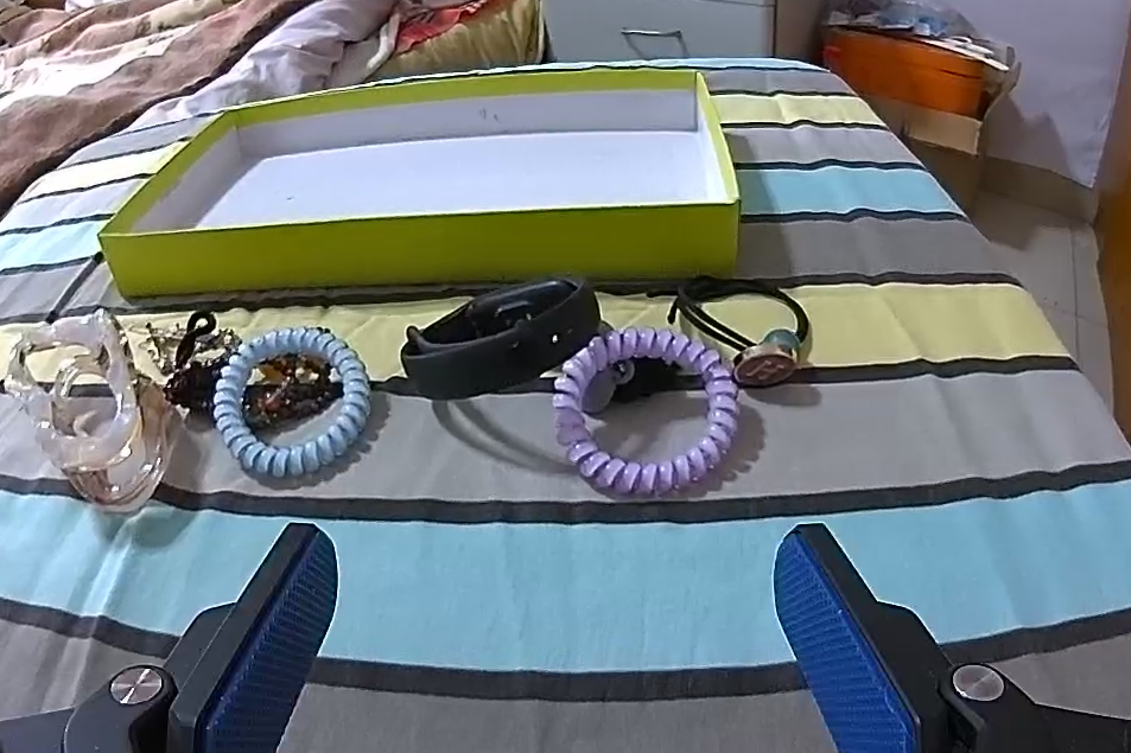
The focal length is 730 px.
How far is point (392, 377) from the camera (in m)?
0.24
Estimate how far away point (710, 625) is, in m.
0.16
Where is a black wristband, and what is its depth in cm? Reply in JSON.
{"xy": [506, 337], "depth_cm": 19.6}
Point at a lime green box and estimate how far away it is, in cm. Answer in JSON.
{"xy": [545, 171], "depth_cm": 34.8}
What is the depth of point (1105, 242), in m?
1.02
